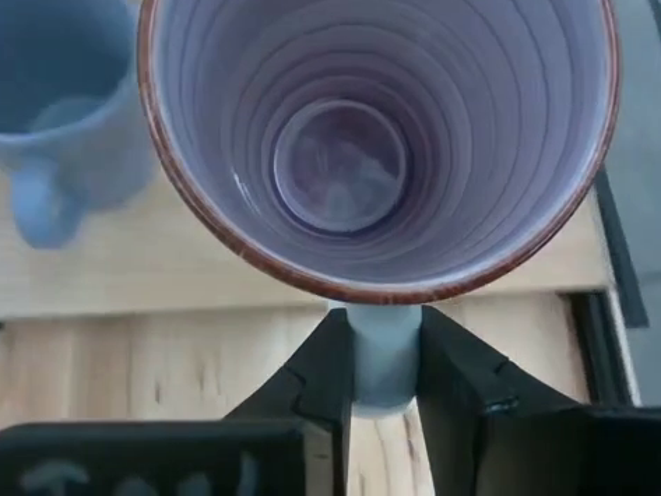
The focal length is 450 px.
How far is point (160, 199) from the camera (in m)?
0.265
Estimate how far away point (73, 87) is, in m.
0.251
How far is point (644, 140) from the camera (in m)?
1.586
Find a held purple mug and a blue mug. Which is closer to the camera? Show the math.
Held purple mug: pixel (379, 147), depth ≈ 16.1 cm
Blue mug: pixel (14, 97), depth ≈ 22.6 cm
Compare the depths: 16.1 < 22.6
Answer: held purple mug
